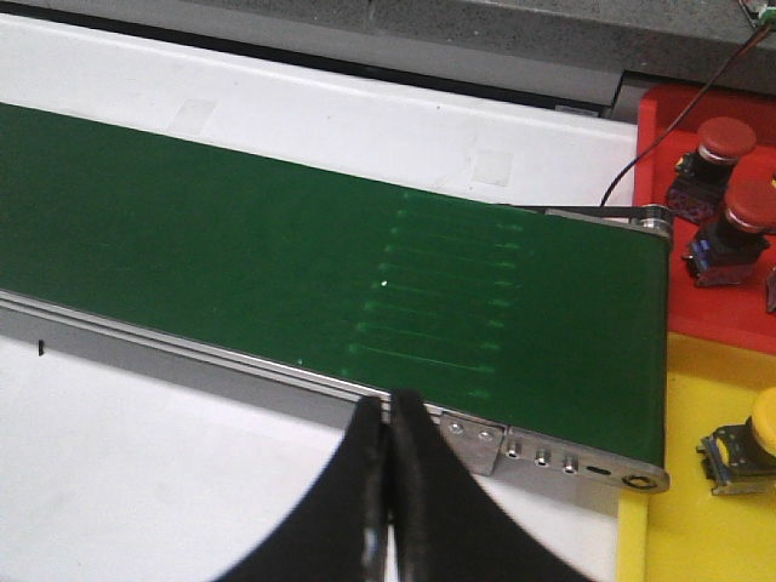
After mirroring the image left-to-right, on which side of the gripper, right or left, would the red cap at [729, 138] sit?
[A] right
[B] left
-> [B]
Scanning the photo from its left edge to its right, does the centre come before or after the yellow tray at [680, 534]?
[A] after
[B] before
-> [B]
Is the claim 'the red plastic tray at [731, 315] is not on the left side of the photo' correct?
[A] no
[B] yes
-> [B]
